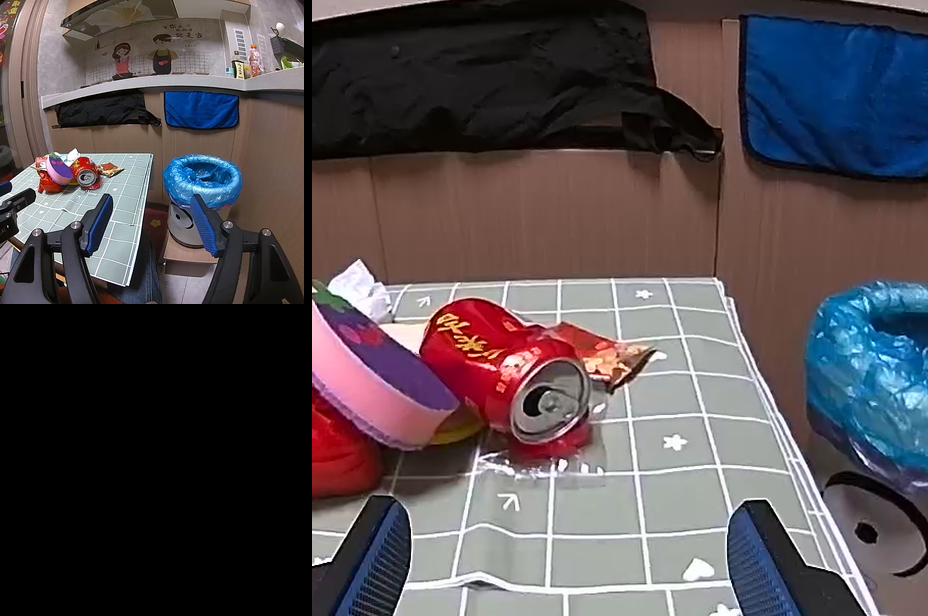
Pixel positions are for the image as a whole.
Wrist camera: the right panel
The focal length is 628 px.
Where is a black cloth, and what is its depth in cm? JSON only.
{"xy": [422, 82], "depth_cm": 68.4}
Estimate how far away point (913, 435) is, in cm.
38.8
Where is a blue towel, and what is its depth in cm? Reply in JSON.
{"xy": [881, 98], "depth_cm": 59.4}
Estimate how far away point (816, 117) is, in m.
0.62
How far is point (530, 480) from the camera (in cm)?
34.7
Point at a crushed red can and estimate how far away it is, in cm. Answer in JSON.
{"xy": [509, 373], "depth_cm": 32.7}
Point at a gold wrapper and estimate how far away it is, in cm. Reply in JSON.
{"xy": [611, 358], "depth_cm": 43.4}
